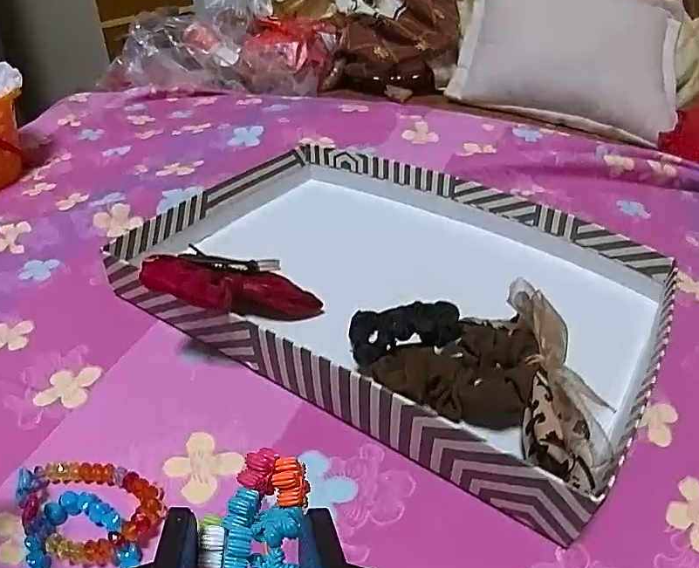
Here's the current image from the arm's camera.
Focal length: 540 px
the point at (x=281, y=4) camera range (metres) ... 1.03
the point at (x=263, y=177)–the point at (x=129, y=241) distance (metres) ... 0.14
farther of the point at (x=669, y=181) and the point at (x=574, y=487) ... point at (x=669, y=181)
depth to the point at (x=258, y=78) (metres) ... 0.92
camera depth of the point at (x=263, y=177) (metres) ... 0.45
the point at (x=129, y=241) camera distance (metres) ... 0.35
